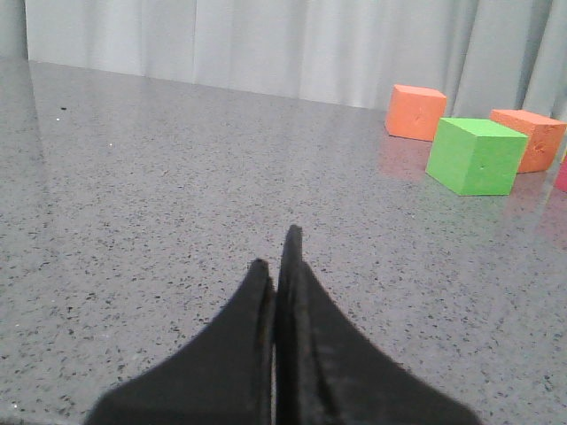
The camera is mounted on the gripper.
From where the picture was taken, the spot at pixel (291, 339) is about 89 mm away.
Relative to the camera, the spot at pixel (142, 60) sits at a depth of 748 mm.
The spot at pixel (380, 18) sits 688 mm from the camera.
The Euclidean distance from the spot at pixel (186, 285) to the spot at pixel (291, 339) measures 170 mm.
As the crow flies, the spot at pixel (362, 90) to the spot at pixel (142, 60) is 380 mm.
From the viewpoint of this photo, the spot at pixel (503, 312) is 261 mm away.
